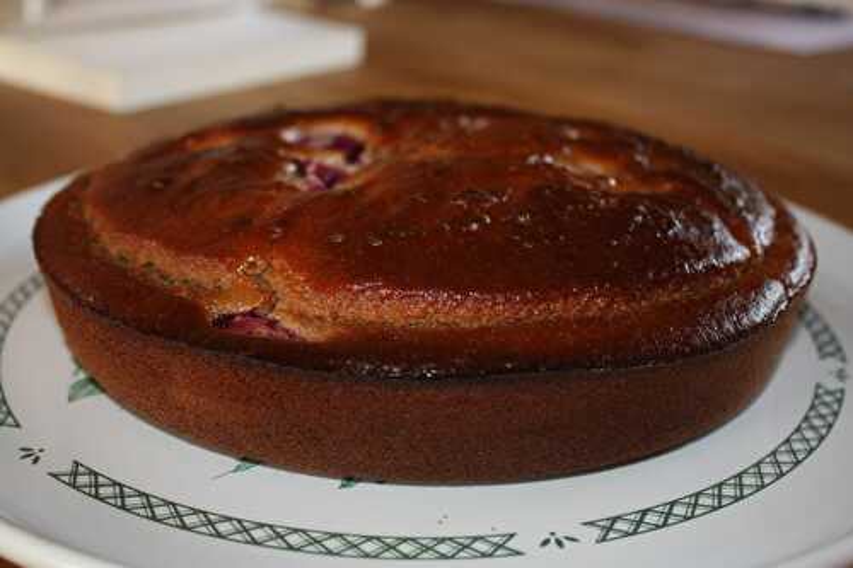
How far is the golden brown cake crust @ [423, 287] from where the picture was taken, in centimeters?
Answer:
The golden brown cake crust @ [423, 287] lies at roughly 47.5cm from the camera.
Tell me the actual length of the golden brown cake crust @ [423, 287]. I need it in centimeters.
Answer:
Judging from the image, the golden brown cake crust @ [423, 287] is about 22.0cm long.
